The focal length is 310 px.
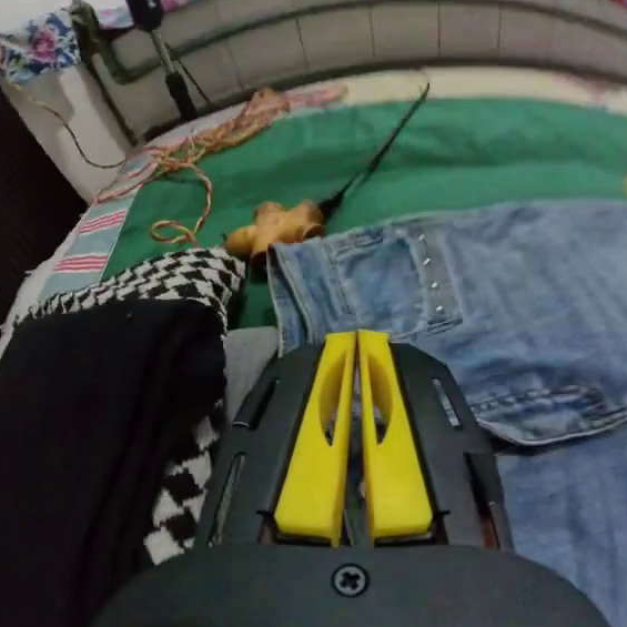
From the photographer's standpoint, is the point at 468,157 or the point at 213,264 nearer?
the point at 213,264

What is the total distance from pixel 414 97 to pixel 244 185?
0.452m

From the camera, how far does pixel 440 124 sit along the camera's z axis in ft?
1.692

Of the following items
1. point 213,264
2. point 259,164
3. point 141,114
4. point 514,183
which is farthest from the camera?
point 141,114

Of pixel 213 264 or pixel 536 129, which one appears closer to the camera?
pixel 213 264

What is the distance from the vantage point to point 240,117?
694mm

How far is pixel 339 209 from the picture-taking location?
0.475 m

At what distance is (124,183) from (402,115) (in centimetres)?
70.4

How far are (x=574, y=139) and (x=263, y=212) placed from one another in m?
0.638

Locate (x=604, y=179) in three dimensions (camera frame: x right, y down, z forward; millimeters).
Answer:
(527, -272, 391)

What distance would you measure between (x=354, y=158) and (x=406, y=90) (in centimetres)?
34.7

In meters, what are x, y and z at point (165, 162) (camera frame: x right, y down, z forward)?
(-0.347, -0.348, 0.647)

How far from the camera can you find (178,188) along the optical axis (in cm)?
60.2

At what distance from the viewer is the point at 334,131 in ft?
1.868

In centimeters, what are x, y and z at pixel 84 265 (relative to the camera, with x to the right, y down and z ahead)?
(-49.3, -11.0, 57.9)

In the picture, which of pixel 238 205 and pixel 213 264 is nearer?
pixel 213 264

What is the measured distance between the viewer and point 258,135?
2.044 feet

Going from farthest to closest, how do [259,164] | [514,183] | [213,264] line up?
[259,164]
[514,183]
[213,264]

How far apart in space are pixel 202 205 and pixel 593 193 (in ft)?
2.309

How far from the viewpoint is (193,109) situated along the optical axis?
975mm

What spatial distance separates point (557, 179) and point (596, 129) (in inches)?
11.09

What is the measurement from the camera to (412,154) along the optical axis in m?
0.502

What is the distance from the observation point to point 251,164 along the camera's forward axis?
573 millimetres
